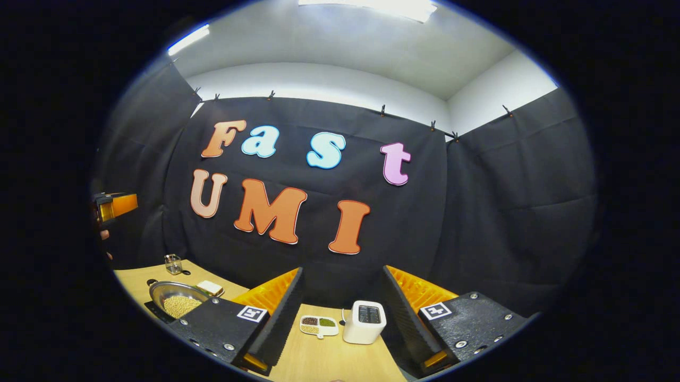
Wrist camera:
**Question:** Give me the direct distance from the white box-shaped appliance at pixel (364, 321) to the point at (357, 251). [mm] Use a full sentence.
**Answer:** The white box-shaped appliance at pixel (364, 321) and the point at (357, 251) are 383 mm apart.

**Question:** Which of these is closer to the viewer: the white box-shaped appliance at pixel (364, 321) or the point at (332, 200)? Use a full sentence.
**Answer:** Comparing the white box-shaped appliance at pixel (364, 321) with the point at (332, 200), the nearer to the camera is the white box-shaped appliance at pixel (364, 321).

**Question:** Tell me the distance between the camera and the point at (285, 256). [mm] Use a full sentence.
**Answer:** The range from the camera to the point at (285, 256) is 715 mm.

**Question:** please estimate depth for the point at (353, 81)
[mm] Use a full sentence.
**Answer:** The point at (353, 81) lies at roughly 1715 mm from the camera.

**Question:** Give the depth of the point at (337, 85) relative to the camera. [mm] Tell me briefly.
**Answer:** The point at (337, 85) sits 1690 mm from the camera.

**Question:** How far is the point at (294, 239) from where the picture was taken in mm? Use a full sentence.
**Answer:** The distance between the lens and the point at (294, 239) is 721 mm.

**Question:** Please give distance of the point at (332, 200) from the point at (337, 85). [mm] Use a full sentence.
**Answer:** The point at (332, 200) and the point at (337, 85) are 1819 mm apart.

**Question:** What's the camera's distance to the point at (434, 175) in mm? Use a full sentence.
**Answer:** In this image, the depth of the point at (434, 175) is roughly 807 mm.

